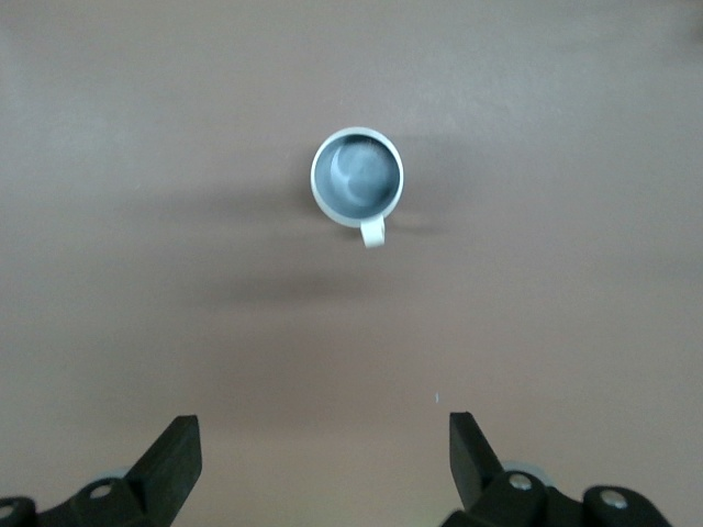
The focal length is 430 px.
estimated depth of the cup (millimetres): 470
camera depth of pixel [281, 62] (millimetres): 447
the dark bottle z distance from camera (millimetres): Not in frame
